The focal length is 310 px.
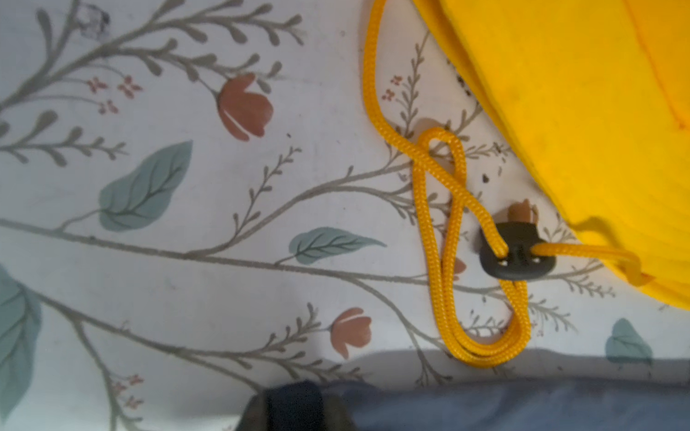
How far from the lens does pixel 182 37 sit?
0.082 metres

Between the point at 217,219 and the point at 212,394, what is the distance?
0.051 metres

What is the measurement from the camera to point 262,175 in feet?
0.297

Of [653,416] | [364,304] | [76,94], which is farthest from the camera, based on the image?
[653,416]

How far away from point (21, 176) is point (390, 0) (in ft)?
0.376

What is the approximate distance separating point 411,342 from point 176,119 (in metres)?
0.100

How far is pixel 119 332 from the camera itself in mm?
79

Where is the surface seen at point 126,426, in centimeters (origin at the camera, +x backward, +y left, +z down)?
(-8.0, 6.5, 5.9)

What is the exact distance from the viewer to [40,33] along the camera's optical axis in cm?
7.0

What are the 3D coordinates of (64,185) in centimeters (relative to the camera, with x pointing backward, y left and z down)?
(-7.3, 7.5, -0.8)

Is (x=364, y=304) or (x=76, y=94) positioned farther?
(x=364, y=304)

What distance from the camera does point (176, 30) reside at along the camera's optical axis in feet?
0.266

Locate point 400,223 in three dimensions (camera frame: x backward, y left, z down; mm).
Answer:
(-106, -17, 3)

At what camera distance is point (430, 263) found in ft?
0.358

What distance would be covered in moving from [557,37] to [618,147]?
0.131 feet

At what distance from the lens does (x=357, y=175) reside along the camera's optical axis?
100mm

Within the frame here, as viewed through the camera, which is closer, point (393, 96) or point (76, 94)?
point (76, 94)

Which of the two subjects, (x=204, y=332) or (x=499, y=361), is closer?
(x=204, y=332)

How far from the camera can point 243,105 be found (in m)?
0.088

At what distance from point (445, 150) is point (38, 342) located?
13.5cm

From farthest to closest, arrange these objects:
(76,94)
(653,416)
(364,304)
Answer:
(653,416) → (364,304) → (76,94)

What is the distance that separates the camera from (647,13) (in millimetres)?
109

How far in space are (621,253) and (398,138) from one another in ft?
0.290
